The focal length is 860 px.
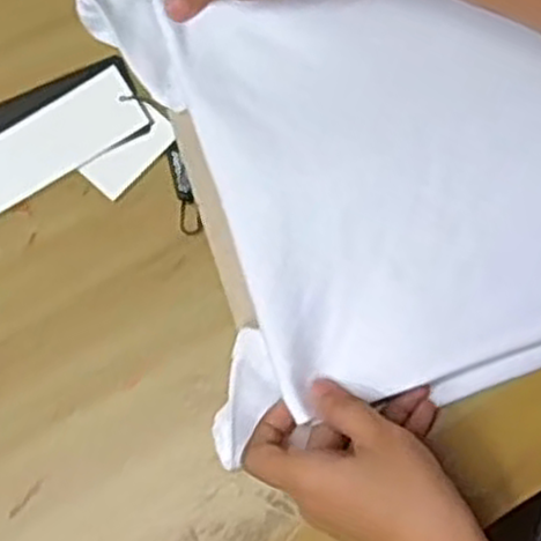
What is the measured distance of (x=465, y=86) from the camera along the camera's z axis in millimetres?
431

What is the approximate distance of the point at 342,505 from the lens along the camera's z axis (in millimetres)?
355

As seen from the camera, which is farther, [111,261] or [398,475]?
[111,261]

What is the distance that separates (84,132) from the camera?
471 millimetres

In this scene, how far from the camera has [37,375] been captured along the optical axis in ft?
1.471

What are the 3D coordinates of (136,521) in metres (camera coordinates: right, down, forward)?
(-0.064, 0.122, 0.425)

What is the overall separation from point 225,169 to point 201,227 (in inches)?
1.36

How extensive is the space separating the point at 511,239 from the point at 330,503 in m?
0.158

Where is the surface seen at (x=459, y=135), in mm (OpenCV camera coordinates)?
(96, -68, 428)

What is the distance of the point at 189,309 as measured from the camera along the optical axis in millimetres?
449

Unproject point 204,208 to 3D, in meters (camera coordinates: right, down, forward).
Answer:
(-0.033, -0.031, 0.449)

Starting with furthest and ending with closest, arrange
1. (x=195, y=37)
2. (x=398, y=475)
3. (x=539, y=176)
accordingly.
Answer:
(x=195, y=37), (x=539, y=176), (x=398, y=475)

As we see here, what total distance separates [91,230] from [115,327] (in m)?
0.053

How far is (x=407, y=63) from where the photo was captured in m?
0.436

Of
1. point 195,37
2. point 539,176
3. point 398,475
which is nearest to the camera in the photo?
point 398,475

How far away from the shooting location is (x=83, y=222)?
0.462 meters

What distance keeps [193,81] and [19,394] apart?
7.13 inches

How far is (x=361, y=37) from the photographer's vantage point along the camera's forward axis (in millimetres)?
444

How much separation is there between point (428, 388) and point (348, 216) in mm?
93

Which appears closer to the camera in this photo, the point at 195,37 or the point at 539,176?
the point at 539,176

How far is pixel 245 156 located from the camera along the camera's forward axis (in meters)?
0.435

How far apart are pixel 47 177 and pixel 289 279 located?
14.4 cm
